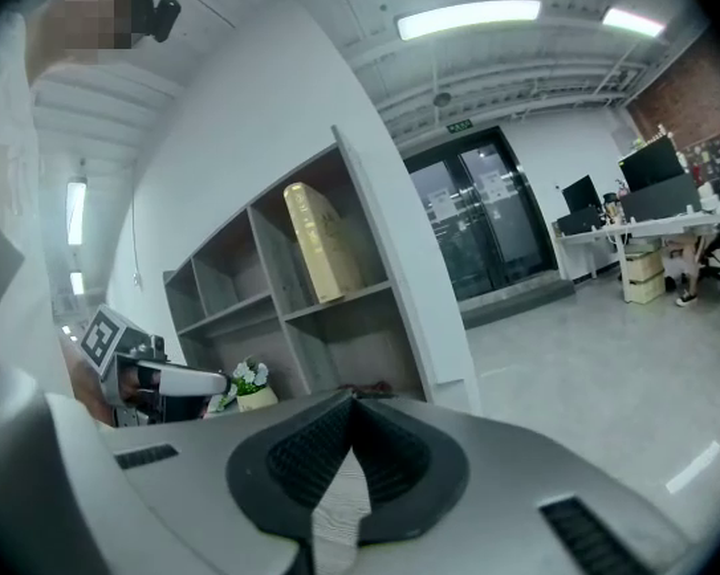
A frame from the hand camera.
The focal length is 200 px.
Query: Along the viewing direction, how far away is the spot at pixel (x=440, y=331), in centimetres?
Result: About 44.6 centimetres from the camera.
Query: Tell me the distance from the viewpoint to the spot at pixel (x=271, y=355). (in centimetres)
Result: 62.4 centimetres from the camera.
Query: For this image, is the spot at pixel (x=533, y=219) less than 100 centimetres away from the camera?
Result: No.
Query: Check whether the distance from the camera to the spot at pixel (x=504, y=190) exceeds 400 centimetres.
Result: No.
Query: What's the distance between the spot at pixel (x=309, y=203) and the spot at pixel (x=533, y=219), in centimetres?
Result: About 358.6 centimetres, straight-line.
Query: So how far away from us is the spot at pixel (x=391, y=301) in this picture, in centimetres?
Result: It's about 47.2 centimetres away.
